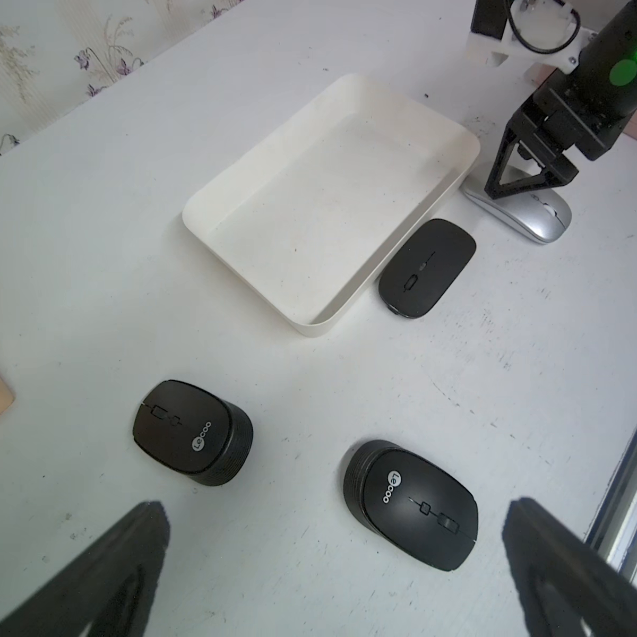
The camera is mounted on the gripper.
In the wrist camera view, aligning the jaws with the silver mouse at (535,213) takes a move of 8.0in right and 0.4in up.
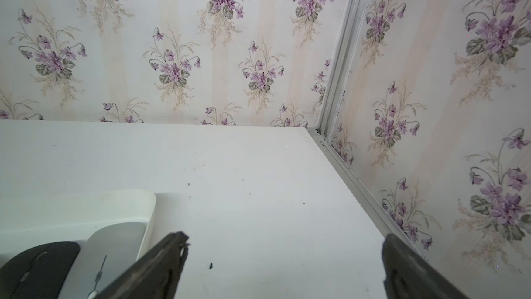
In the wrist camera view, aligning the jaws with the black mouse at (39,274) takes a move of 8.9in left and 4.5in down.
